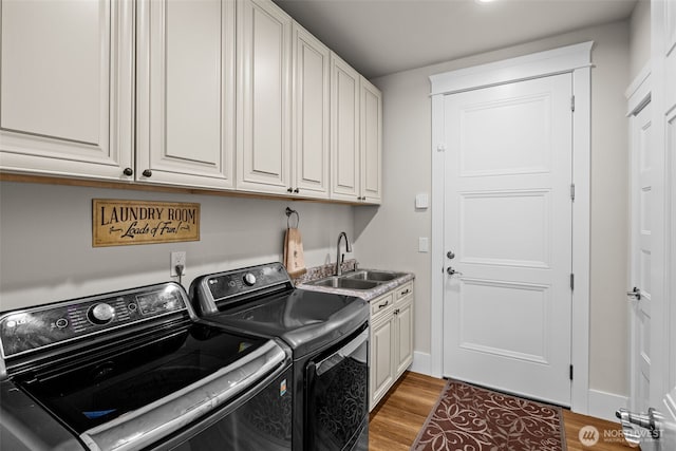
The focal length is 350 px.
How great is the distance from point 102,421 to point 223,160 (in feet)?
3.36

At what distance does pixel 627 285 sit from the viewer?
2.19 m

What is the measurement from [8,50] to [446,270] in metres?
2.70

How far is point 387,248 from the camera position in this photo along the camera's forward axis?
9.97 ft

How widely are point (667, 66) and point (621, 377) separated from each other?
2.33 m

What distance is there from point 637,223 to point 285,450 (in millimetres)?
2247

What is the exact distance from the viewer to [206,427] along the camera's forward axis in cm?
84

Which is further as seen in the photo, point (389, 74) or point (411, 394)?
point (389, 74)

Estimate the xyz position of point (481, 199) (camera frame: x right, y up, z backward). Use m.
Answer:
(1.10, 0.20, -2.66)

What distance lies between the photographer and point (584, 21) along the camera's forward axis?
2238 millimetres

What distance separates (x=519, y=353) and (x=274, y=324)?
206 centimetres

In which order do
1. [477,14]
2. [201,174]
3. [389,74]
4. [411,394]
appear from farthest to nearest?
1. [389,74]
2. [411,394]
3. [477,14]
4. [201,174]

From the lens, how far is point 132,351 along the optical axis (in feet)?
3.62

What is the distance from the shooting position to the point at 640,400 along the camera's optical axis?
1.97 metres

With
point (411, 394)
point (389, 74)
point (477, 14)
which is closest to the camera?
point (477, 14)

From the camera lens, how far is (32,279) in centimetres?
117

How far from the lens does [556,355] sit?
2422 mm

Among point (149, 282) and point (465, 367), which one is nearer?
point (149, 282)

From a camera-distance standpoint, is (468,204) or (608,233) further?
(468,204)

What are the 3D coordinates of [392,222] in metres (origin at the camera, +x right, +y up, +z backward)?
(0.47, 0.03, -3.02)

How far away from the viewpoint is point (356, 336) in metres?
1.62

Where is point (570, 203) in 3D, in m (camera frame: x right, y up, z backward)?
(1.60, 0.15, -2.37)

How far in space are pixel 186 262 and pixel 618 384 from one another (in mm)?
2756
